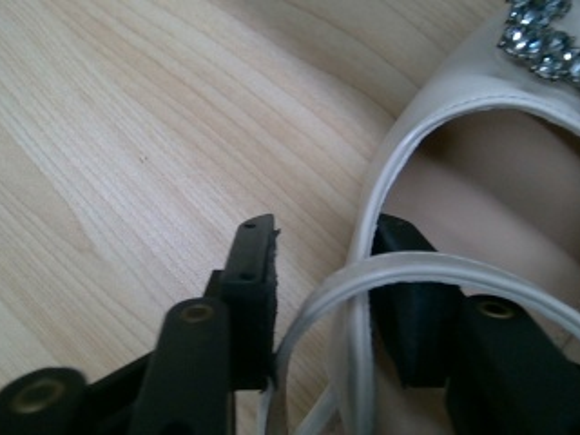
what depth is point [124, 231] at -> 14.2 centimeters
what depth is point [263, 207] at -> 13.7 centimeters
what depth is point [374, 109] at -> 13.3 centimeters
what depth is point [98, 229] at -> 14.3 centimeters
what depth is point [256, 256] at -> 8.2 centimeters
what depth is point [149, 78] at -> 14.2 centimeters
